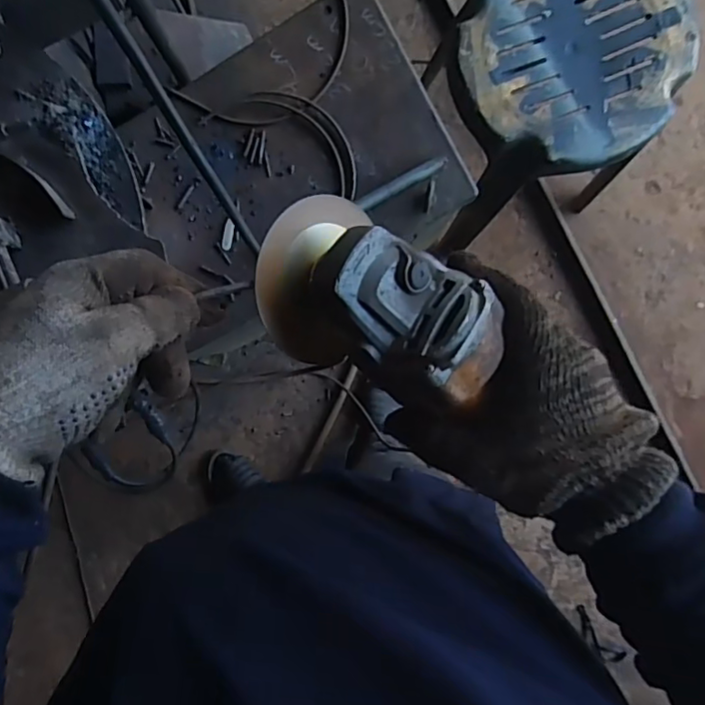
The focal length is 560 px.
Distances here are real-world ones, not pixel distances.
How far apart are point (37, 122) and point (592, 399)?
1.470 ft

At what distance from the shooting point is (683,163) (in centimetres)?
129.2

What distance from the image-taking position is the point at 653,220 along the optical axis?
50.12 inches

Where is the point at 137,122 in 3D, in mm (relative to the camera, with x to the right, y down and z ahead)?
(-298, -313, 739)

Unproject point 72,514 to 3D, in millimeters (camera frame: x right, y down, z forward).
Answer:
(-654, 379, 1213)

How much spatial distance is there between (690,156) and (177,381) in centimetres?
135.2

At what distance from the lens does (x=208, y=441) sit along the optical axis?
4.049 feet

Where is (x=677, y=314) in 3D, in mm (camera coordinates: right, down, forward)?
(657, -76, 1270)

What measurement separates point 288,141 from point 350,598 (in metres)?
0.63

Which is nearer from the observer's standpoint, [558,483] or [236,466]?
[558,483]

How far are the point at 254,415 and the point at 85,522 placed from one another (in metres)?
0.47

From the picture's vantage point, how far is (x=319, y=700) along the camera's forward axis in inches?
8.19

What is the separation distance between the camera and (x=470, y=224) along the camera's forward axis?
109.4cm

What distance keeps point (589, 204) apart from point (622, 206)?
2.62 inches

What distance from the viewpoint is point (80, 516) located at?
3.994 feet

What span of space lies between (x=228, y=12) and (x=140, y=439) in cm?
102.3

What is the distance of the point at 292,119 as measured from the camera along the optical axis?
742mm

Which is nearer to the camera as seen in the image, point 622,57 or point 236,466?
point 622,57

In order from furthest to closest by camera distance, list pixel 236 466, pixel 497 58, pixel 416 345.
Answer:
pixel 236 466 > pixel 497 58 > pixel 416 345

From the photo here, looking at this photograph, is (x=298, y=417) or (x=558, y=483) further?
(x=298, y=417)

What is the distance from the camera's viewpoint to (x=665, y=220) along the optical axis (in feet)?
4.19

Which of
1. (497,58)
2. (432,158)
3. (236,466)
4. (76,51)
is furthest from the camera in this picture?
(236,466)

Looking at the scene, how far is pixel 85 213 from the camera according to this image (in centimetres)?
42.2
